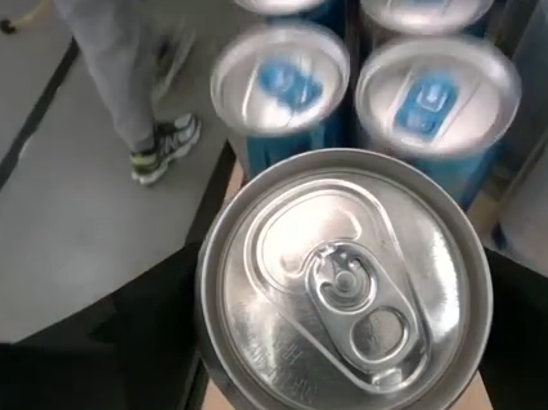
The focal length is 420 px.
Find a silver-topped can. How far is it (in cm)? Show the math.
Position in the image: (439, 82)
Endpoints: (371, 57), (498, 140)
Size in pixels = sqrt((498 - 371)^2 + (140 - 57)^2) = 152 px
Real size ≈ 5.0 cm
Depth = focal length * real size / size in pixels = 420 * 5.0 / 152 = 13.8 cm
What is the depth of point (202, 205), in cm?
132.9
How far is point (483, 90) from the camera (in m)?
0.134
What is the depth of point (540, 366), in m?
0.070
